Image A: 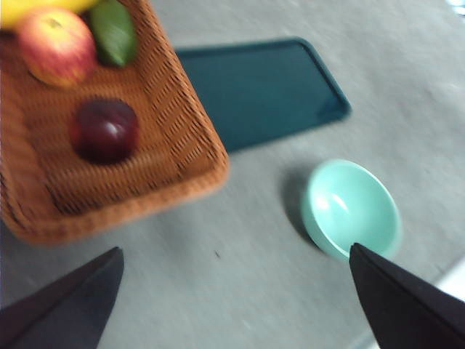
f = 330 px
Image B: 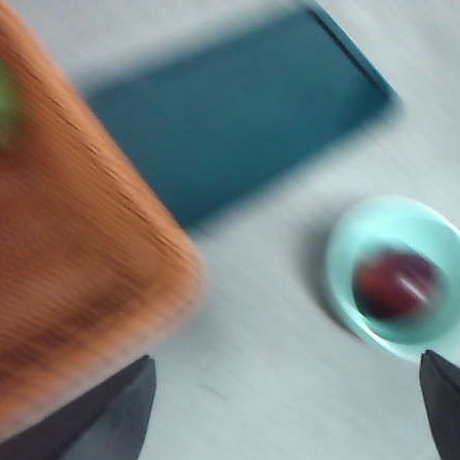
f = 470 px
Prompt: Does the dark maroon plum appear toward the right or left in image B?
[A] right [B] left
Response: A

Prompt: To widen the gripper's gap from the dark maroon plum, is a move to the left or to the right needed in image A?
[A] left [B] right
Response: B

